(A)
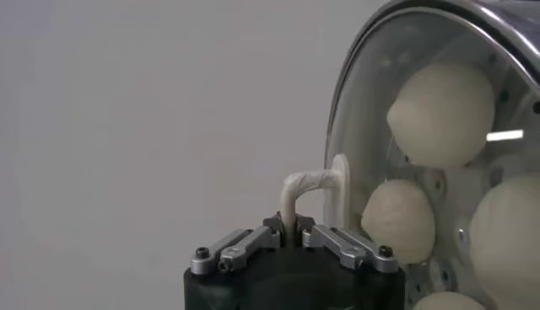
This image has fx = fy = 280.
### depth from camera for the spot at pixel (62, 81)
51.0 centimeters

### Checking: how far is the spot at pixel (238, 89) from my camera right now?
53.8 centimeters

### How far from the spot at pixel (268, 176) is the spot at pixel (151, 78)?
29.2 centimeters

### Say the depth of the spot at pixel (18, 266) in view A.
47.9 centimeters

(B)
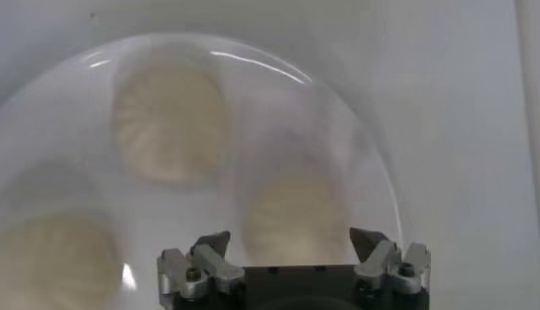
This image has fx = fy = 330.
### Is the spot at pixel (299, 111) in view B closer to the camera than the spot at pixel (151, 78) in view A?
Yes

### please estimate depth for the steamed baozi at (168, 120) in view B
24.5 centimeters

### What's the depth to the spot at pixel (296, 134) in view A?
53.6 centimeters

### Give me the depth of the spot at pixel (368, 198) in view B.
26.0 centimeters

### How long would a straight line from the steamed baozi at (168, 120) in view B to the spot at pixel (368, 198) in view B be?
16.7 centimeters

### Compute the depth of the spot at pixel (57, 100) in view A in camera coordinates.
50.6 centimeters

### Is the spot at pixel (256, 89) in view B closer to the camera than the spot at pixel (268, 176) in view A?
Yes

